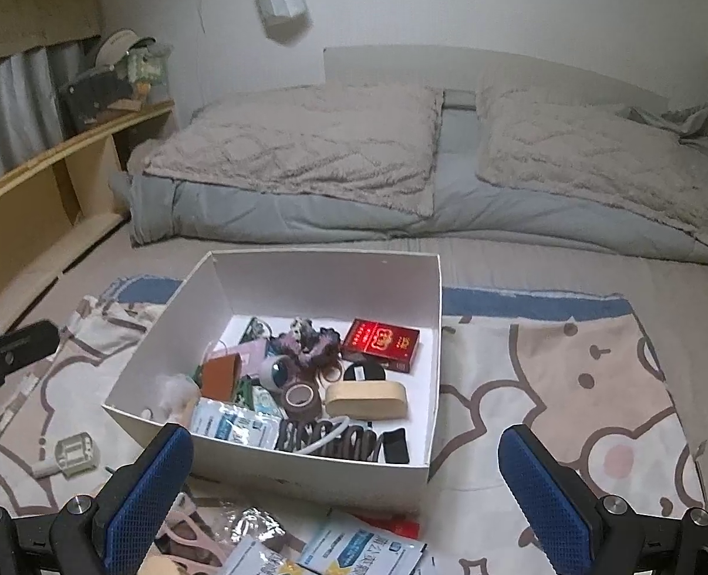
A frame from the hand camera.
Input: Determine whether the tan oval case at pixel [367, 398] is positioned at a distance of less than 0.6 meters from the camera. Reply YES or NO.
Output: YES
Input: Determine whether the white cardboard box at pixel [275, 284] is positioned at a distance of less than 0.9 meters from the camera. Reply YES or NO.
Output: YES
Input: Determine whether the surface at [148, 44] is positioned at a distance of less than 1.5 meters from the camera. Reply YES or NO.
Output: YES
Input: Determine whether the red packet at pixel [381, 344] is positioned at a distance of less than 0.2 meters from the camera. Reply YES or NO.
Output: NO
Input: Determine whether the surface at [371, 98] is positioned at a distance of less than 0.6 meters from the camera. Reply YES or NO.
Output: NO
Input: Determine whether the small metal case at pixel [75, 454] is positioned at a distance of less than 0.6 meters from the camera. Reply YES or NO.
Output: YES
Input: depth check: the surface at [136, 54] vs the surface at [68, 493], which is farther
Output: surface at [136, 54]
